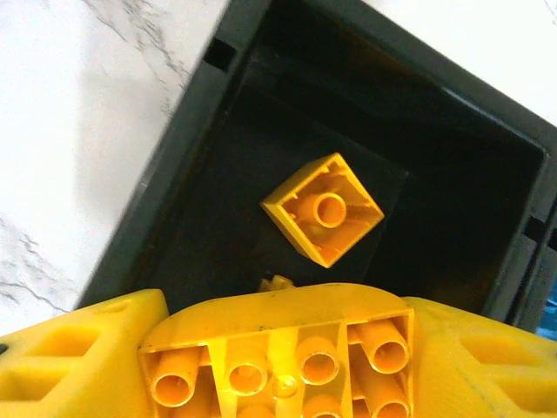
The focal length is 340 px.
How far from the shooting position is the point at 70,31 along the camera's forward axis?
0.149 meters

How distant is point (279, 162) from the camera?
169 millimetres

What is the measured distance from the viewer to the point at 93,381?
0.060 m

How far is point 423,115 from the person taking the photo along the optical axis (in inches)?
5.09

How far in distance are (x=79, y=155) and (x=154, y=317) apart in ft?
0.329

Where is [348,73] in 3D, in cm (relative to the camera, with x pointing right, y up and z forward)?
(2.7, 5.0, 12.7)

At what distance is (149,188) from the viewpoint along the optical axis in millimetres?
91

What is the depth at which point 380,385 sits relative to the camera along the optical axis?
0.257ft

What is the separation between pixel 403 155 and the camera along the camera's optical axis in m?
0.167

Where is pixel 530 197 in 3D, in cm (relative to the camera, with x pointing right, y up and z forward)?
(8.6, 0.3, 11.4)

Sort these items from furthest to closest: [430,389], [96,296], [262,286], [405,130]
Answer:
[262,286], [405,130], [96,296], [430,389]

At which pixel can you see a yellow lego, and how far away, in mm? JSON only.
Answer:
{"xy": [278, 353], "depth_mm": 75}

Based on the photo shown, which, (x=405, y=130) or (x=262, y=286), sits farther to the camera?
(x=262, y=286)

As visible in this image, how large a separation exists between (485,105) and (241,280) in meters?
0.123

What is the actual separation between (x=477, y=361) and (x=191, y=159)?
7.9 cm

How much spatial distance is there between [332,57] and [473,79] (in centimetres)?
4.7

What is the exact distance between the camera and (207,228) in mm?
162

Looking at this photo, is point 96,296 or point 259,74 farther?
point 259,74
